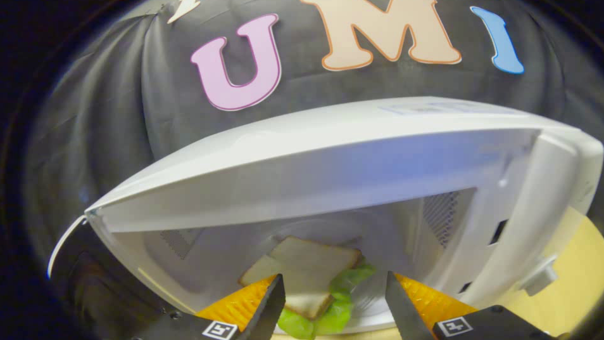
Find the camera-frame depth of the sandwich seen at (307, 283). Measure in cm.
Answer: The sandwich seen at (307, 283) has a depth from the camera of 17.4 centimeters.
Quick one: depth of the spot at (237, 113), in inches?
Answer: Measured from the camera, the spot at (237, 113) is 20.2 inches away.
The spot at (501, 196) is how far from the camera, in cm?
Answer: The spot at (501, 196) appears at a camera distance of 6.6 centimeters.
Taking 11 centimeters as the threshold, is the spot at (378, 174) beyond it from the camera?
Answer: No
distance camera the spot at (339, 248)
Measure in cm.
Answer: The spot at (339, 248) sits 20.9 centimeters from the camera.
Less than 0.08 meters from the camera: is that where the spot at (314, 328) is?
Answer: No
